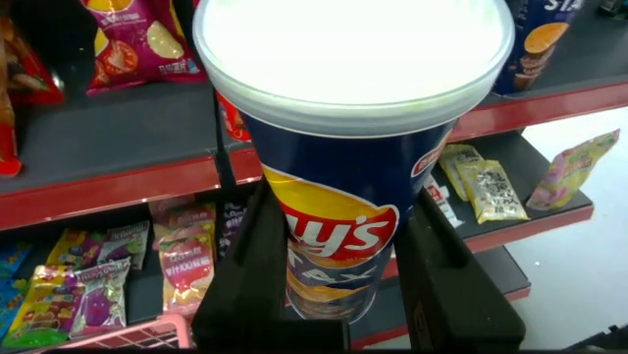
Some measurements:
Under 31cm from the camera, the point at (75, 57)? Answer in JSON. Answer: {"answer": false}
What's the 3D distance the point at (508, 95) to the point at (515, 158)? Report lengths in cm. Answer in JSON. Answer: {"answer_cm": 60.6}
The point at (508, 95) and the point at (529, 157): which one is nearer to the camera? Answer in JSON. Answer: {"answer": "point at (508, 95)"}
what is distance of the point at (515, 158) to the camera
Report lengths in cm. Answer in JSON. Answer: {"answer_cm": 92.6}
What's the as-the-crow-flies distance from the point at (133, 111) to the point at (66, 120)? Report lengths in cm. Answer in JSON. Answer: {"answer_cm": 8.6}
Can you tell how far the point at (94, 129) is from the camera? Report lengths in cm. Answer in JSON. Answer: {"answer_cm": 39.9}
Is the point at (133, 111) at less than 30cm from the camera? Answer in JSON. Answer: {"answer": false}
